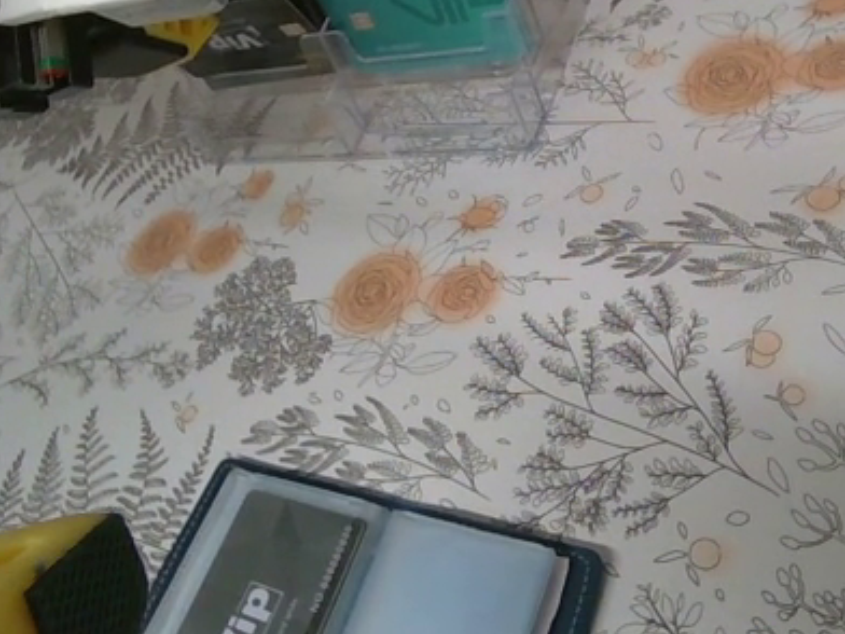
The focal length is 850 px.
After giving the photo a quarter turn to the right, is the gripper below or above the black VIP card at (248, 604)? Below.
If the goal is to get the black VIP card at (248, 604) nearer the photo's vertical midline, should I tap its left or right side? Left.
